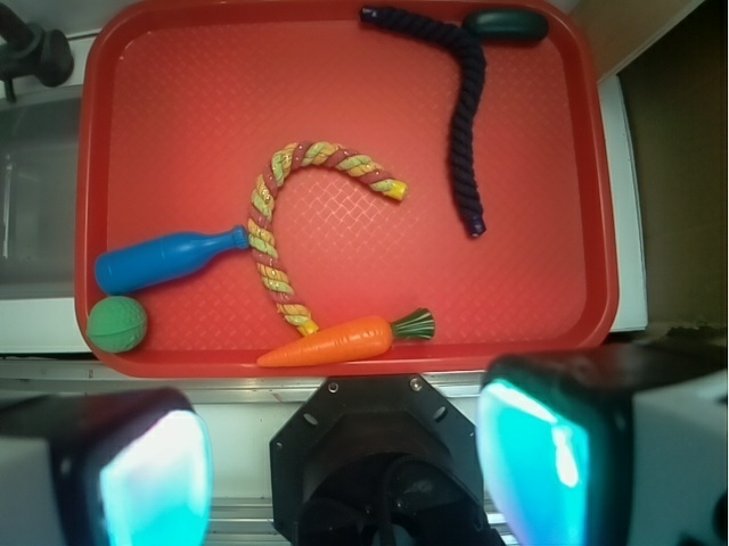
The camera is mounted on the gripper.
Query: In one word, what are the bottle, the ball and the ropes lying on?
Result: Tray
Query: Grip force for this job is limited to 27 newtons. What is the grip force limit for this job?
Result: 27 newtons
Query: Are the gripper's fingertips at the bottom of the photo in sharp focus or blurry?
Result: The gripper's fingertips look blurry.
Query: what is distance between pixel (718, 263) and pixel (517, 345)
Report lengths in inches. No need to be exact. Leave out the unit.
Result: 6
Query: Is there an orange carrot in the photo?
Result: Yes, there is an orange carrot with a green top.
